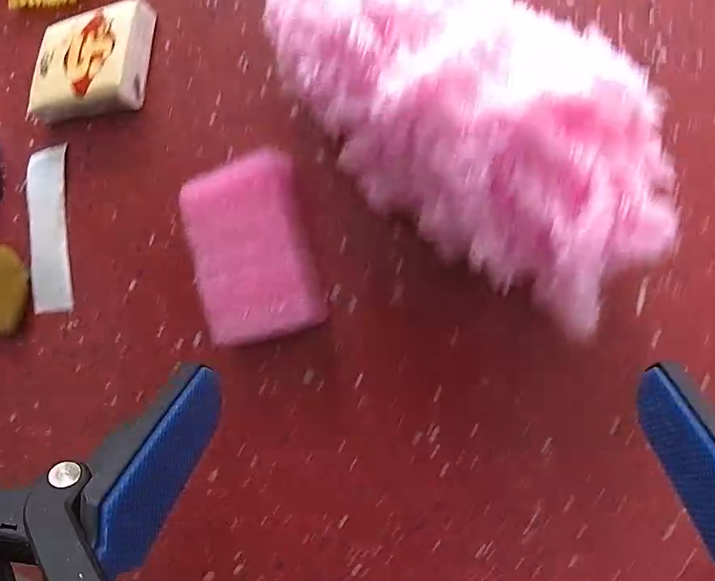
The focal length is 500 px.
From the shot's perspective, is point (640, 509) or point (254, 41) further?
point (254, 41)

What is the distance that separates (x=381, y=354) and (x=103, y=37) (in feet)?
0.66

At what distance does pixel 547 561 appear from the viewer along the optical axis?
0.19 m

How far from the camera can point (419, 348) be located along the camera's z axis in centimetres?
20.1

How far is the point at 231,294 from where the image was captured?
19.3cm

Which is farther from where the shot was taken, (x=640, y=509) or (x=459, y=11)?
(x=640, y=509)

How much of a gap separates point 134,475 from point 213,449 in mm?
147

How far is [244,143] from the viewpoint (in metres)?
0.21

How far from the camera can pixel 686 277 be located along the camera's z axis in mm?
179

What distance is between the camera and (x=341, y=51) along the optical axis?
136 millimetres

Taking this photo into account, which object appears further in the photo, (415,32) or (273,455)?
(273,455)

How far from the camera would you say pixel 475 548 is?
19.9 centimetres

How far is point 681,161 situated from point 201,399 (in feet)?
0.67

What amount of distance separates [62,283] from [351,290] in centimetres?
15.8

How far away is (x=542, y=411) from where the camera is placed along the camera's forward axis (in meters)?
0.19

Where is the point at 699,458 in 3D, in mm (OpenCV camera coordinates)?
(63, 35, 75)

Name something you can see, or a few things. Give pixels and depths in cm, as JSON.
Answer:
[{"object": "red speckled worktop", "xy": [441, 523], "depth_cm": 20.2}]

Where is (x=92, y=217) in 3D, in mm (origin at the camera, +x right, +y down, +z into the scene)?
(-138, -32, 229)
